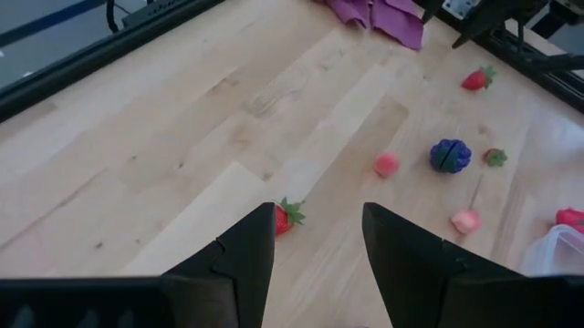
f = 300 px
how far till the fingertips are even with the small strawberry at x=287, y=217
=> Approximately 17.5 cm
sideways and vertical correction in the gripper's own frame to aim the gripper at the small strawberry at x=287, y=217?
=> Left: 1.8 cm, then down: 9.9 cm
